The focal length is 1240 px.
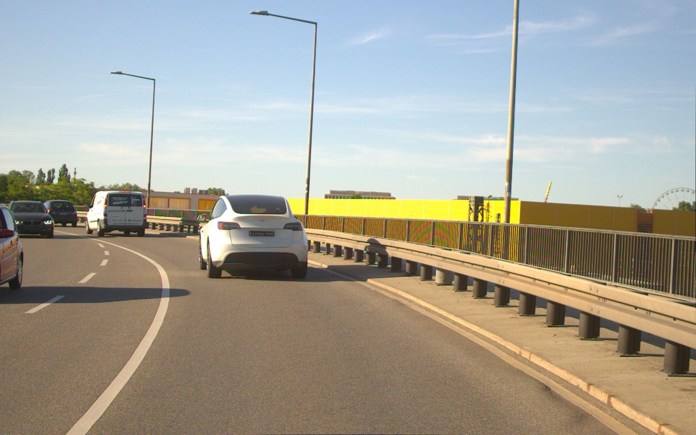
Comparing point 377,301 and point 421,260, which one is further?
point 421,260

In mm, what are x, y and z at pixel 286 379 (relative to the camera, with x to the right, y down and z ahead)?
(-486, 1367, 10269)

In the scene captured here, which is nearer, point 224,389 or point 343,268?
point 224,389

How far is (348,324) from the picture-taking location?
48.7ft

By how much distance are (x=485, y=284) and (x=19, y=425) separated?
10917 mm

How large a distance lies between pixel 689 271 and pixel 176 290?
779cm

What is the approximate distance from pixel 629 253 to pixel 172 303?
7681 mm

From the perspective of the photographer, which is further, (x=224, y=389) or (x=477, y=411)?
(x=224, y=389)

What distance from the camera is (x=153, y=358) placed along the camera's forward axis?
11464 millimetres

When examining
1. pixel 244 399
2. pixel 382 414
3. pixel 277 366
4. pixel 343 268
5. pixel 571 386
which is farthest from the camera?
pixel 343 268

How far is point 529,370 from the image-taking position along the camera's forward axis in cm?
1101

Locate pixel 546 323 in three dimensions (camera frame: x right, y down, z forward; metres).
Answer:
(2.31, 1.26, 14.29)

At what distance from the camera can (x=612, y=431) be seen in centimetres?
824

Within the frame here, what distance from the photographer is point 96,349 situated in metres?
12.1

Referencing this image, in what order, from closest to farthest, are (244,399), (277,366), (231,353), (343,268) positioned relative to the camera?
(244,399) → (277,366) → (231,353) → (343,268)

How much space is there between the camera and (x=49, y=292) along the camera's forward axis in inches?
740

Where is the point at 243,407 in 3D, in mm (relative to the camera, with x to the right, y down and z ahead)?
(-735, 1391, 8930)

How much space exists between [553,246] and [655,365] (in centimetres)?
1366

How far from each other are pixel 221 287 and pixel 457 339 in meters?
7.73

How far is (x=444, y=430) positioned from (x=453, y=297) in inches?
385

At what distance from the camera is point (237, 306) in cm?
1692

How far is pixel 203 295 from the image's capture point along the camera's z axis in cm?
1877

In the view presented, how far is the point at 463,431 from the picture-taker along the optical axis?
825cm
